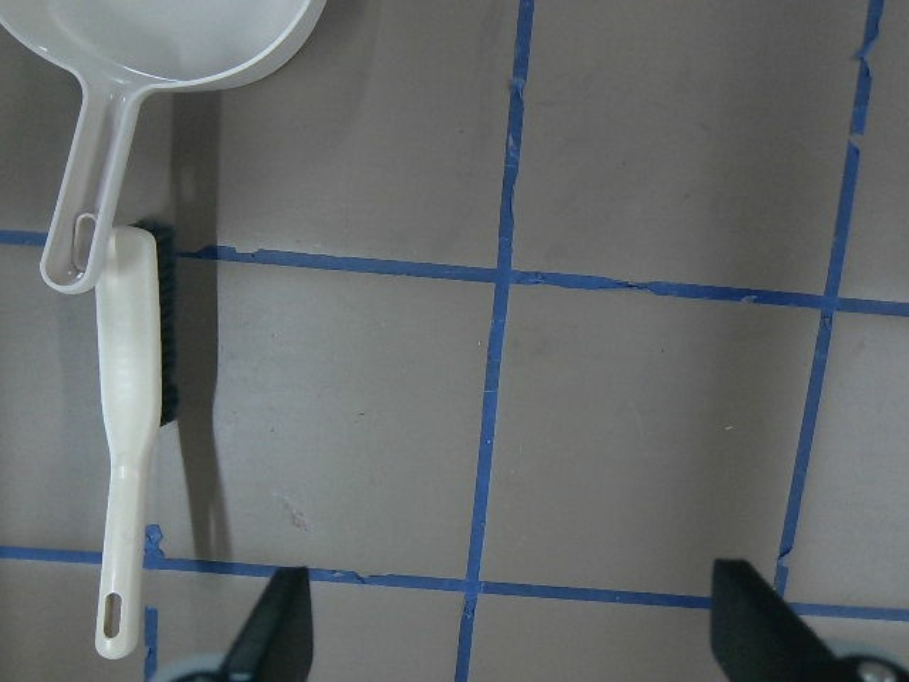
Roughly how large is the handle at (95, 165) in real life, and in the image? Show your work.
Real span ≈ 12.7 cm
Endpoints: (66, 291), (114, 84)
Span in pixels = √((114 - 66)² + (291 - 84)²) = 212 px
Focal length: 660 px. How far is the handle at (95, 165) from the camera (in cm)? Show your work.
Distance = focal length × real span / span in pixels = 660 × 12.7 / 212 = 39.5 cm
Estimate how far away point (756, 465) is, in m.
0.498
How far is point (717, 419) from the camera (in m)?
0.492
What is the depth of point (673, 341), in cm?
48.2
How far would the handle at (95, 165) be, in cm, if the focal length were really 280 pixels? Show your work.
Distance = focal length × real span / span in pixels = 280 × 12.7 / 212 = 16.8 cm
